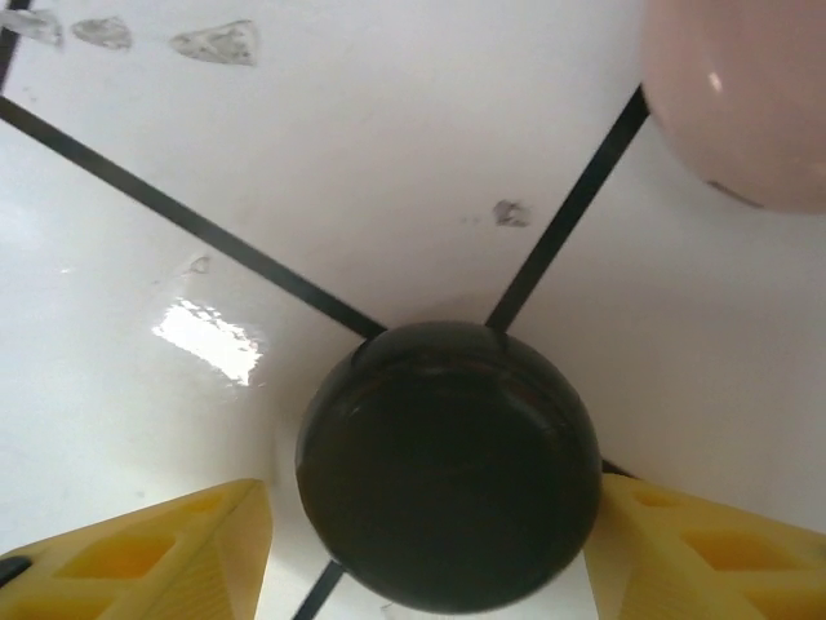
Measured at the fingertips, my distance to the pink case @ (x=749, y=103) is 3 in.
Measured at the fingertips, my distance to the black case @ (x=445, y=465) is 1 in.
